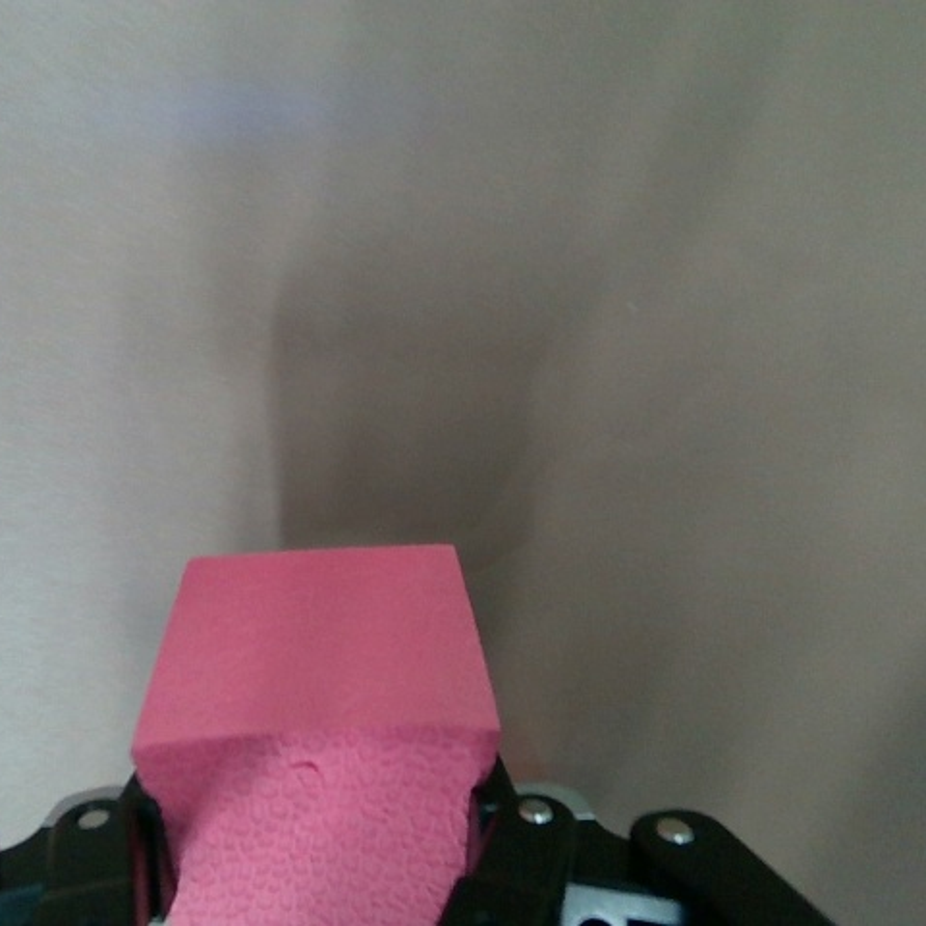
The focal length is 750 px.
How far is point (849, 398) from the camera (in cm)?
24.8
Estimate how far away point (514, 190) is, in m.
0.201
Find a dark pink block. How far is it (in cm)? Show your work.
Location: (315, 743)
Endpoints: (136, 735), (496, 735)
Size in the image = 496 - 136 = 360 px
Actual size ≈ 5.8 cm
Distance = focal length × actual size / size in the image = 750 × 5.8 / 360 = 12.1 cm
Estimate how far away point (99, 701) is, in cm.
23.6
